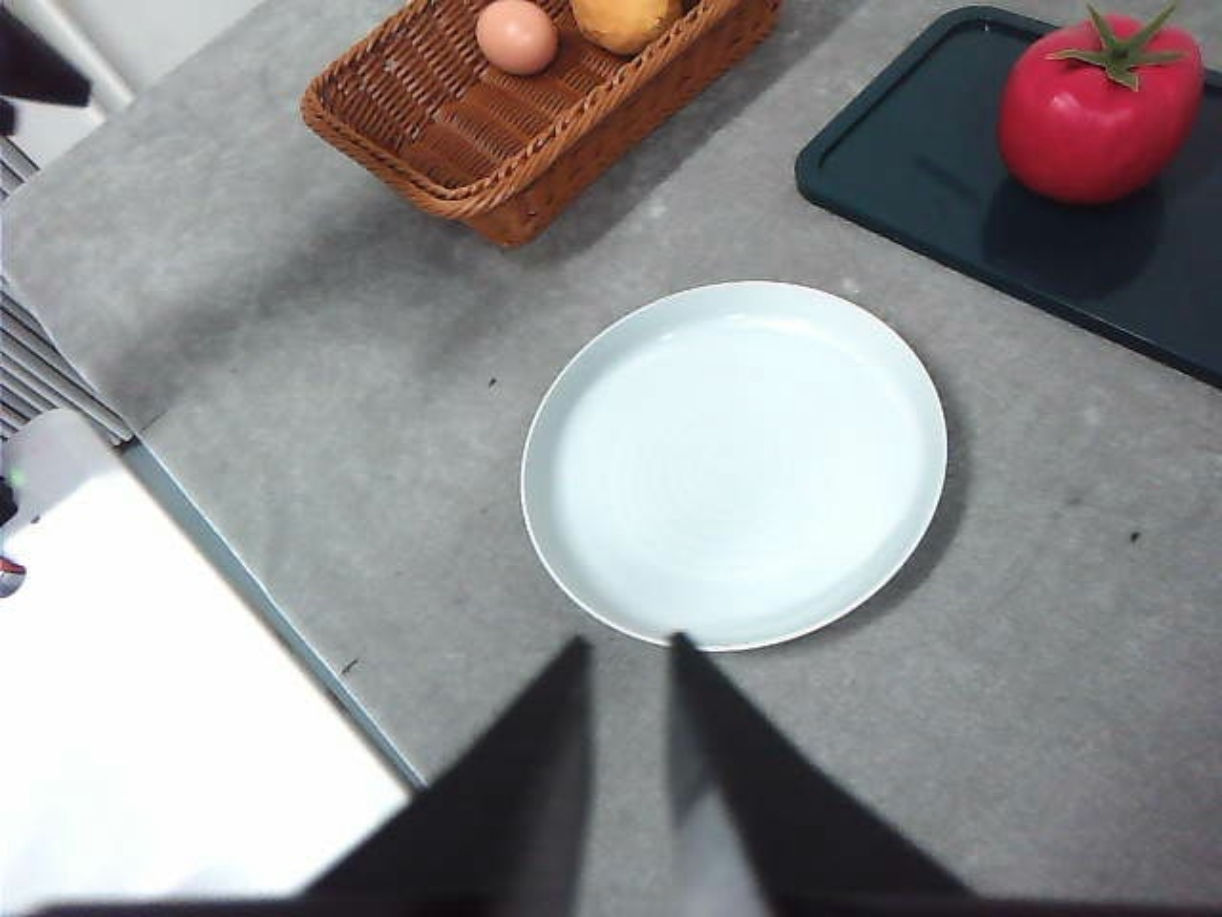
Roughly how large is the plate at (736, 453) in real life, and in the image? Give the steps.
Actual span ≈ 18.4 cm
Edge pixels: (521, 496), (946, 436)
Span in pixels = sqrt((946 - 521)^2 + (496 - 436)^2) = 429 px
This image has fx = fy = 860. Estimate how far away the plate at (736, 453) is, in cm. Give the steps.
Depth = focal length * actual span / span in pixels = 860 * 18.4 / 429 = 36.9 cm
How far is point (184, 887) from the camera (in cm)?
35.7
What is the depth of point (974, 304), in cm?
39.9
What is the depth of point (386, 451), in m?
0.449
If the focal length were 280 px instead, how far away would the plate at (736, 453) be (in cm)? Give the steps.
Depth = focal length * actual span / span in pixels = 280 * 18.4 / 429 = 12.0 cm
